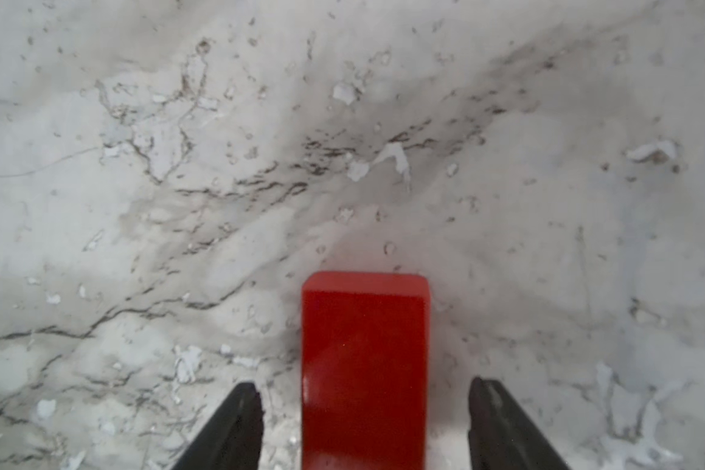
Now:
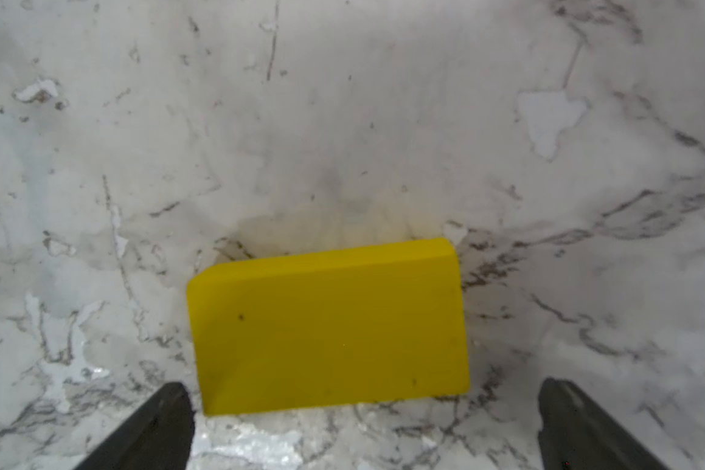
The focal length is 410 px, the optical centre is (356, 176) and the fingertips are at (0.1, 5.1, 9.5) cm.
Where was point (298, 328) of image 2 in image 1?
out of view
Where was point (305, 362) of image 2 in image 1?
out of view
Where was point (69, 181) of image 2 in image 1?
[672, 249]
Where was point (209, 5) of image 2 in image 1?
out of view
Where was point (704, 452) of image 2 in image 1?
out of view
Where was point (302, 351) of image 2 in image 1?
out of view
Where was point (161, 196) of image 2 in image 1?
out of view
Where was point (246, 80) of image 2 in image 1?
out of view
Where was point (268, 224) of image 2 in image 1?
out of view
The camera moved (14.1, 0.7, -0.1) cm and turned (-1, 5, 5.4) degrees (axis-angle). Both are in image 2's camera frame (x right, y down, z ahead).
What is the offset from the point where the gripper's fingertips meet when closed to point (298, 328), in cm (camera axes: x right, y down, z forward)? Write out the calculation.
In image 1: out of view, so can't triangulate
Depth by eye ~ 9.1 cm
Right of the camera ~ -1.3 cm
Down from the camera ~ 3.1 cm
From the fingertips = (right, down, depth) - fingertips = (-1.3, 3.1, 9.1) - (0.1, 5.1, 9.5) = (-1.4, -2.0, -0.4) cm
Between the fingers? no
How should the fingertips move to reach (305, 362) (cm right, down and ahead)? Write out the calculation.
In image 1: out of view, so can't triangulate
Depth by eye ~ 9.2 cm
Right of the camera ~ -1.1 cm
Down from the camera ~ 3.9 cm
From the fingertips = (right, down, depth) - fingertips = (-1.1, 3.9, 9.2) - (0.1, 5.1, 9.5) = (-1.2, -1.2, -0.3) cm
Between the fingers? maybe
